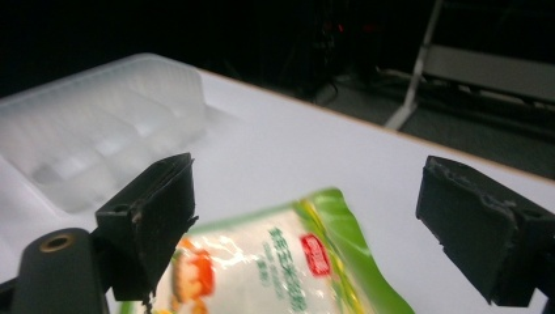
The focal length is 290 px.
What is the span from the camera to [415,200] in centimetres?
32.7

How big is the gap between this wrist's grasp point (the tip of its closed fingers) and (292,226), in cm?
16.3

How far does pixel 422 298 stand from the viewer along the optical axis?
24.2cm

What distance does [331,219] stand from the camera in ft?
0.94

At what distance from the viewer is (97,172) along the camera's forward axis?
1.028 feet

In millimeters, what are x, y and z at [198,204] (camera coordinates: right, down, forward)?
(-91, 56, 328)

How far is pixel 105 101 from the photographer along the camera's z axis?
0.41 meters

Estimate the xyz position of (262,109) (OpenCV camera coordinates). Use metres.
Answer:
(-0.025, -0.082, 0.494)

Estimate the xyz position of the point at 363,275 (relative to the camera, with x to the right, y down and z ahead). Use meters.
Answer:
(0.074, 0.101, 0.242)

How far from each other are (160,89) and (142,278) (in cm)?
44.7

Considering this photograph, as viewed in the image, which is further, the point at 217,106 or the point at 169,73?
the point at 217,106

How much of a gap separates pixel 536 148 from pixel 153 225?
187.7 centimetres

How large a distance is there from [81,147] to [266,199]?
0.23 metres

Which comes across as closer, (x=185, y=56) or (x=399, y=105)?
(x=185, y=56)

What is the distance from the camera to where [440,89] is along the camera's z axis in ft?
6.04

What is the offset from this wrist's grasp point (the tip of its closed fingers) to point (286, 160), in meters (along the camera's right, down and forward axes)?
(0.003, -0.002, 0.275)

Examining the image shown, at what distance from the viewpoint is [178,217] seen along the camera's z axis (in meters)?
0.08

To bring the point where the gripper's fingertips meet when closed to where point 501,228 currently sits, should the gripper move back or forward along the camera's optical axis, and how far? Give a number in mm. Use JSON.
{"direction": "back", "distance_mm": 53}

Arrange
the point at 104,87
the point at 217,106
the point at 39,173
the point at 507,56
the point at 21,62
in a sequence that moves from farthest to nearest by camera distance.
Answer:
1. the point at 507,56
2. the point at 21,62
3. the point at 217,106
4. the point at 104,87
5. the point at 39,173

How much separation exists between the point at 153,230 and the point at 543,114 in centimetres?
223.3

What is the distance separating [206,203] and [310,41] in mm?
1478

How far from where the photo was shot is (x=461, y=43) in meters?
1.52

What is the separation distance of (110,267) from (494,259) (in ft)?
0.28

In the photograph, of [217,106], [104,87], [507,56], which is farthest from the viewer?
[507,56]

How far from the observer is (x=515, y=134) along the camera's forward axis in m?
1.50

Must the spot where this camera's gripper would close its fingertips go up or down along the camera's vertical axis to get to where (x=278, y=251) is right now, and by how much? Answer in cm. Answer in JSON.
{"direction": "down", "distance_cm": 7.5}
